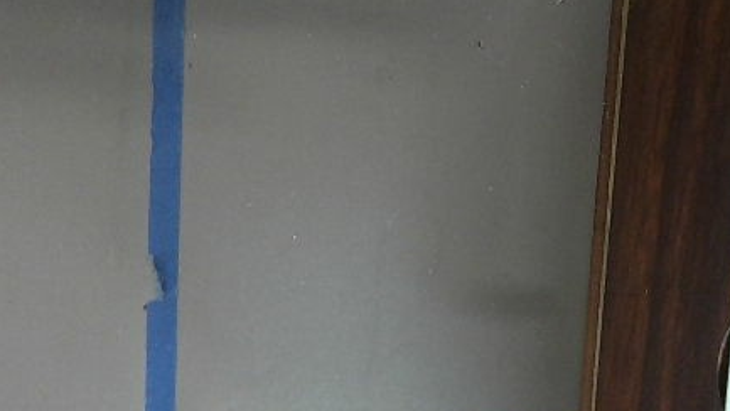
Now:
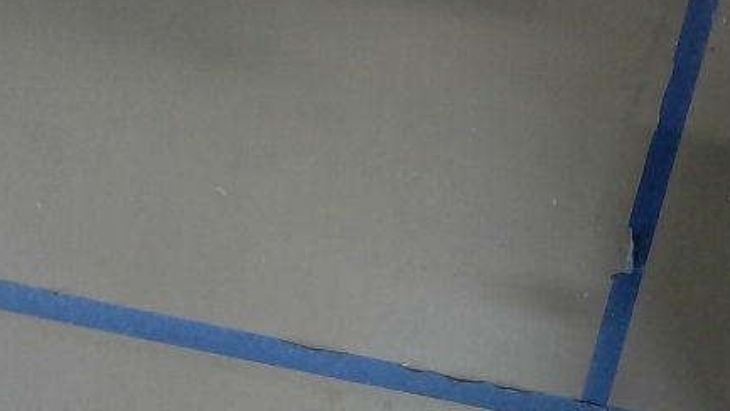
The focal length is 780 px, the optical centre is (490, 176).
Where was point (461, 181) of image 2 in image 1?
out of view
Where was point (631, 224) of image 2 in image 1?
[151, 251]
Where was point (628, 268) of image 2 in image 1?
[159, 295]
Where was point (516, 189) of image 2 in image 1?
[14, 240]
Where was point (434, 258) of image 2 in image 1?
out of view
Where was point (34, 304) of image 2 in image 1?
out of view
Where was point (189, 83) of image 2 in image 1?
out of view
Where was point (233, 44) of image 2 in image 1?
out of view
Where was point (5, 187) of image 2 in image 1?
out of view
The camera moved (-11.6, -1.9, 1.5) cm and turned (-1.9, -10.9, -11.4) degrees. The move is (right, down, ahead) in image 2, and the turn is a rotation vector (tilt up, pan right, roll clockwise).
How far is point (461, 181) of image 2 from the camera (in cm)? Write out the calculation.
In image 1: out of view, so can't triangulate
Estimated depth: about 26.7 cm
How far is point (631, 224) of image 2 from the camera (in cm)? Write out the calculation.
In image 1: (151, 251)
Lens distortion: small
Corrected for the turn = (151, 251) rotated by (1.9, 10.9, 11.4) degrees = (310, 171)
Disparity in x = 310 - 631 = -321 px
Pixels from centre = 310 - 490 = -180 px
Depth = (focal length * move right - pixels from centre * move ahead) / disparity = (780 * (-11.6) - (-180) * 1.5) / (-321) = (-9048 - (-270)) / (-321) = -8778 / (-321) = 27.3 cm
